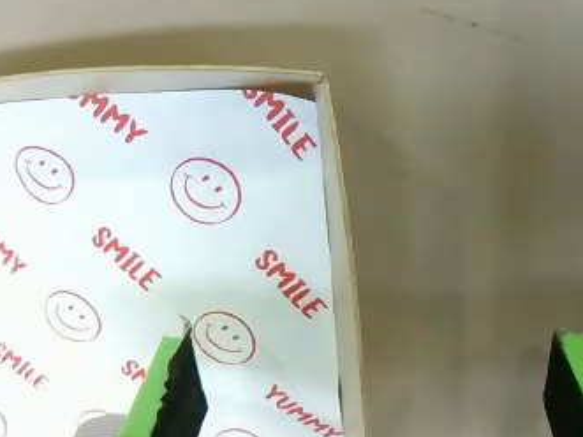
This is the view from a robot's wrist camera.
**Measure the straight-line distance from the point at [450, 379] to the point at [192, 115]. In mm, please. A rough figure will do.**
That's roughly 96 mm.

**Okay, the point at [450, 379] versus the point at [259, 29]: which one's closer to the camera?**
That's the point at [259, 29].

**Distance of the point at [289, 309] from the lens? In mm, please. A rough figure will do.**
Around 164 mm.

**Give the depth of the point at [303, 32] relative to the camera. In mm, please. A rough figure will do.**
The depth is 132 mm.

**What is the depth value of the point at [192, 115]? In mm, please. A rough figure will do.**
Depth: 144 mm.

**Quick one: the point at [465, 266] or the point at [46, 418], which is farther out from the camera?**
It would be the point at [46, 418].

